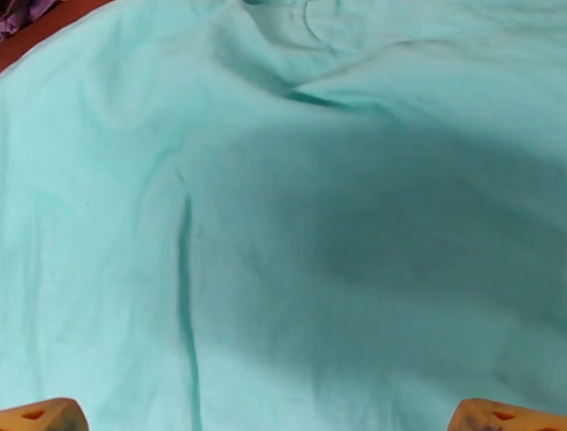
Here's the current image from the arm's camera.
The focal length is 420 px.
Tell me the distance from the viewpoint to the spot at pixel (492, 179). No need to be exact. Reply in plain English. 123 millimeters, roughly.
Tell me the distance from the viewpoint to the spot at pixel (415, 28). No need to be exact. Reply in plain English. 135 millimeters, roughly.
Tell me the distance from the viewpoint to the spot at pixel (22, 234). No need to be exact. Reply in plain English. 191 millimeters, roughly.
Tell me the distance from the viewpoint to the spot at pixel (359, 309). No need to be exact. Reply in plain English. 130 millimeters, roughly.
